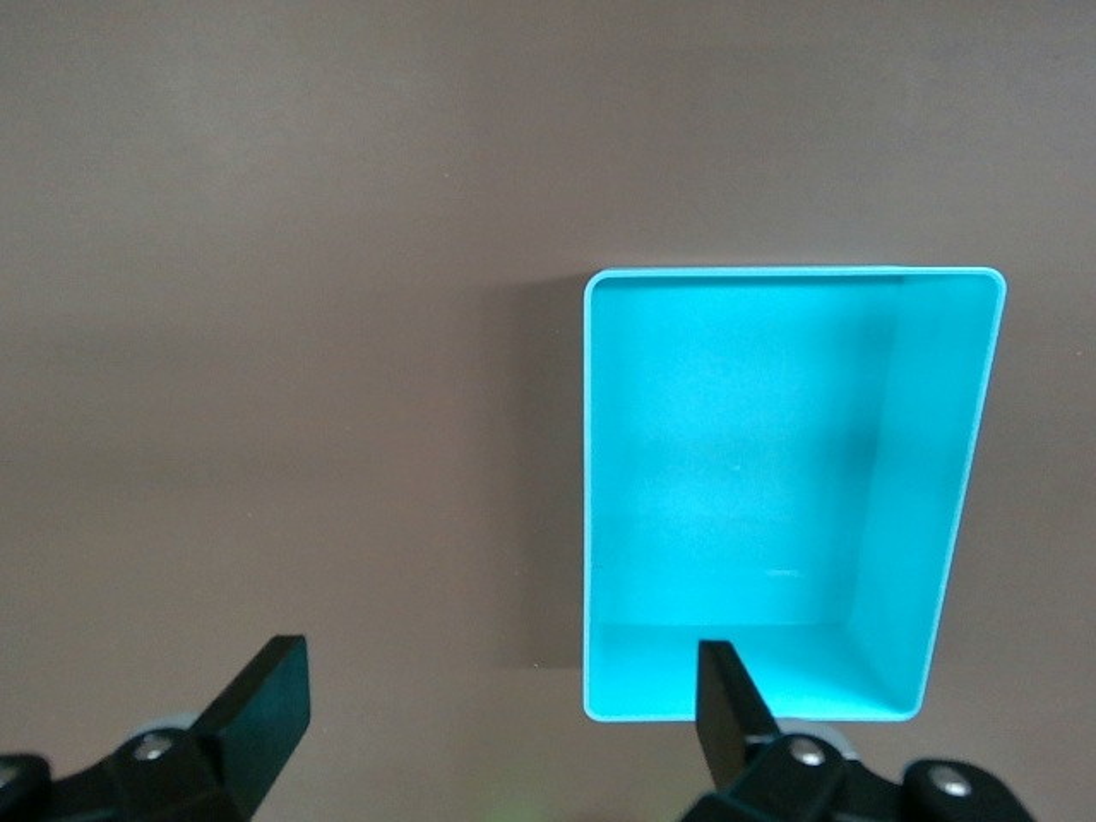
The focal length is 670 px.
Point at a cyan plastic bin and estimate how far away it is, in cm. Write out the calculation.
Location: (781, 415)
Endpoints: (586, 494), (963, 494)
Apparent span = 963 - 586 = 377 px
Real span ~ 26.0 cm
Distance = focal length * real span / apparent span = 670 * 26.0 / 377 = 46.2 cm
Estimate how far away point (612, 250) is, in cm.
47.5
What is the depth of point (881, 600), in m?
0.51
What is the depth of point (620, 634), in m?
0.56
